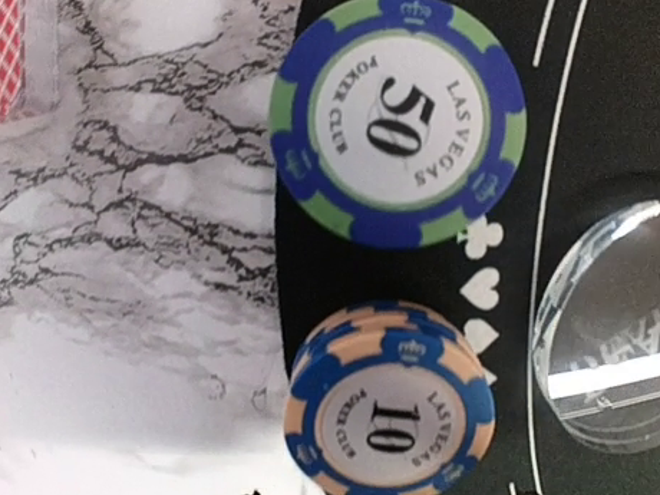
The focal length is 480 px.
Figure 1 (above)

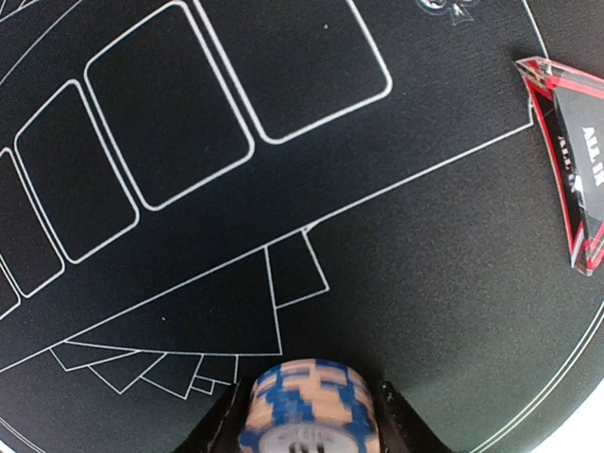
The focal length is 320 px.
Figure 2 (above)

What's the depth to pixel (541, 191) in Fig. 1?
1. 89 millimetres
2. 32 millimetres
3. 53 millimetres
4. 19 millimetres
1
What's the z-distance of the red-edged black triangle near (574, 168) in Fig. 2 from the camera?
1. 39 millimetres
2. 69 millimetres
2
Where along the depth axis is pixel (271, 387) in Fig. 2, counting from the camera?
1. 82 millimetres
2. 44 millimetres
1
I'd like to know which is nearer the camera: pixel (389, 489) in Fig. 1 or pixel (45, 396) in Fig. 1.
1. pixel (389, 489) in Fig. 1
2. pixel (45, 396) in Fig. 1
1
